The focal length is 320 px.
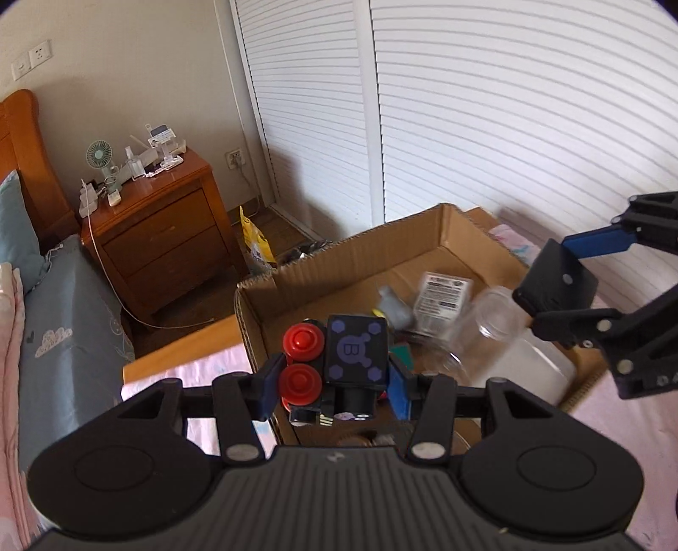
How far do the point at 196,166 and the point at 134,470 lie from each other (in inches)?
39.50

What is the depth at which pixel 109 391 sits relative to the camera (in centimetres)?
52.2

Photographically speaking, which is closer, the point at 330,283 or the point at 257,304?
the point at 257,304

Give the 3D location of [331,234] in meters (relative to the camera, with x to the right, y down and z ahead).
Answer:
(-0.017, -0.200, 1.245)

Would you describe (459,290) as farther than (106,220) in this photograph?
No

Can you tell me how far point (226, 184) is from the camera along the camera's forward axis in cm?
134.7

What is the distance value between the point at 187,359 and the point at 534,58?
0.61 meters

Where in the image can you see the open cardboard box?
(339,263)

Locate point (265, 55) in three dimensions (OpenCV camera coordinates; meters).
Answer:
(-0.245, -0.802, 0.872)

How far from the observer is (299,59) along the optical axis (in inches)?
29.59

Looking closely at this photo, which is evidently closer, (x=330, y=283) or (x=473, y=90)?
(x=330, y=283)

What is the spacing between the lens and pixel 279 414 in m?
0.22

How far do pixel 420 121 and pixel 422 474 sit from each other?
63.3cm

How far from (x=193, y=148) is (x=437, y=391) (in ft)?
4.53

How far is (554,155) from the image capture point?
0.36 meters

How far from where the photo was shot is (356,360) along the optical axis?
0.13 meters

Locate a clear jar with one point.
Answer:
(487, 314)

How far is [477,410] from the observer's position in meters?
0.09

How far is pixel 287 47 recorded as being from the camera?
76.1 centimetres
